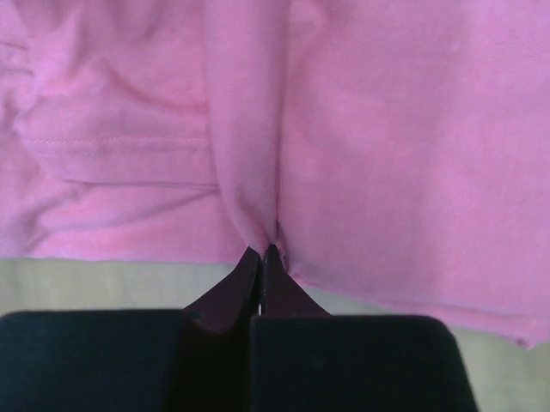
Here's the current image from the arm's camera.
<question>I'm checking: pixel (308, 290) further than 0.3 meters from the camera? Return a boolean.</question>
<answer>False</answer>
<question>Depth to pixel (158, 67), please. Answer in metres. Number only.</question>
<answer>0.148</answer>
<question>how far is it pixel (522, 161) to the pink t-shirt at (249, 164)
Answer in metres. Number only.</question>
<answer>0.119</answer>
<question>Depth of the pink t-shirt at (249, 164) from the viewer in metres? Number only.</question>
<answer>0.149</answer>
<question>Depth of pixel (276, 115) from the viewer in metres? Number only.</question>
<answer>0.147</answer>
